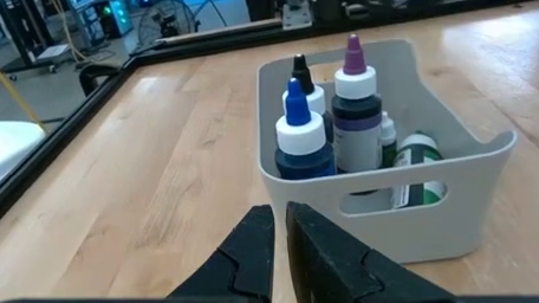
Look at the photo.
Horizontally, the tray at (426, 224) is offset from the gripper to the right.
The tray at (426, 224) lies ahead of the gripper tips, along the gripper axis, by 0.092 meters.
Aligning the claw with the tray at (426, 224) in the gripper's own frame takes 0.095 meters right and 0.060 meters down.
